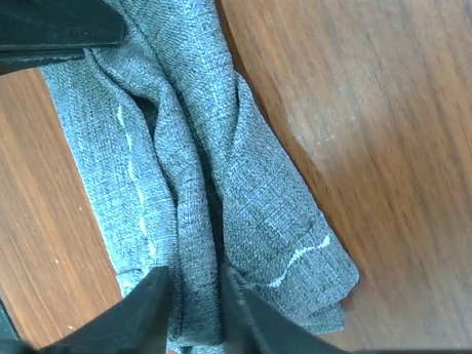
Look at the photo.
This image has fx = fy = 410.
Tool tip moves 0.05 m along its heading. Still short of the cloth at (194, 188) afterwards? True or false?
False

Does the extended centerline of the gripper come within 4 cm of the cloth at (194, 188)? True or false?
True

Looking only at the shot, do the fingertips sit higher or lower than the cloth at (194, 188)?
Lower

